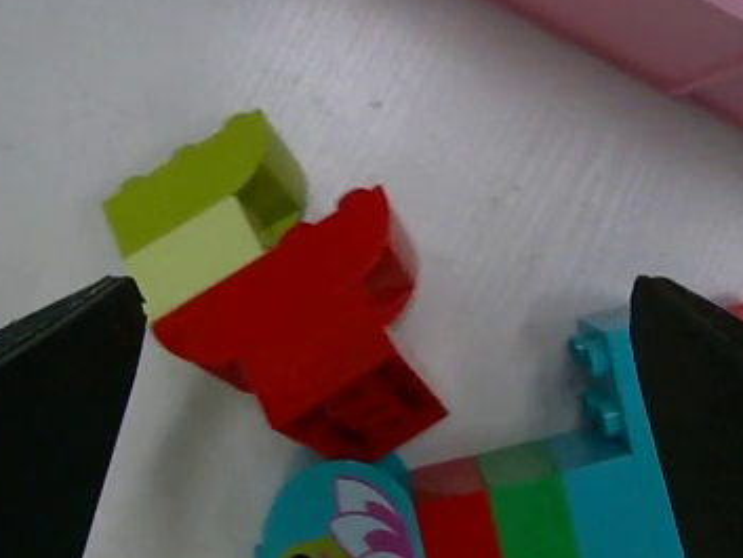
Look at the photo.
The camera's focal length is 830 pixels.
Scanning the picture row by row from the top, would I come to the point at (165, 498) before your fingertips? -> no
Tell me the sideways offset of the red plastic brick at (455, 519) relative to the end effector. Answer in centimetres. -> 1.7 cm right
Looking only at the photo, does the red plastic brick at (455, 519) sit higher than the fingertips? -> no
